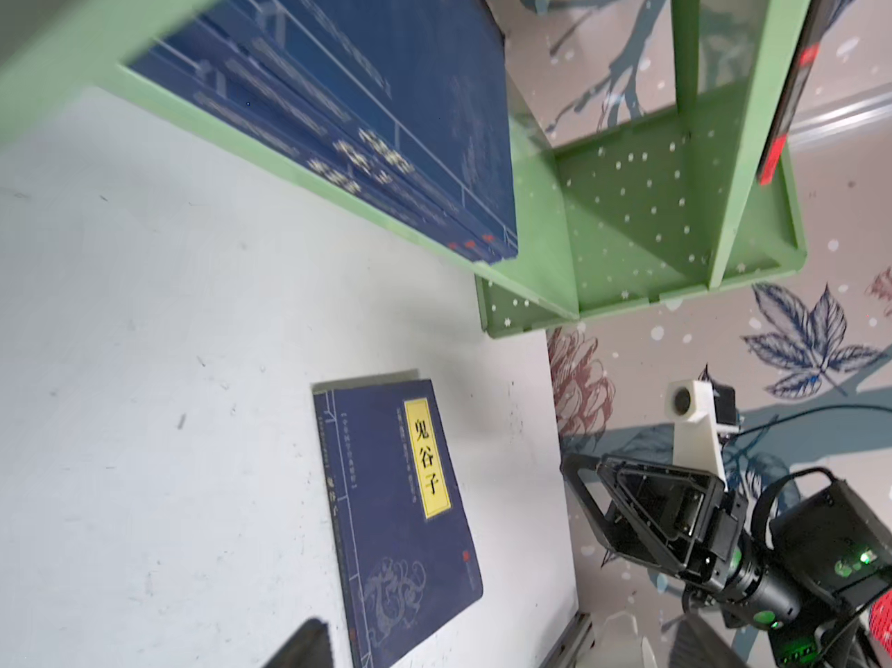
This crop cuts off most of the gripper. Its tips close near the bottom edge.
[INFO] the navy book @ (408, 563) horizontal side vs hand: left
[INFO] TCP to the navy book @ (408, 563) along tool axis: 20 centimeters
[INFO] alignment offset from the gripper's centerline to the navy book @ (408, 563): left by 7 centimeters and down by 20 centimeters
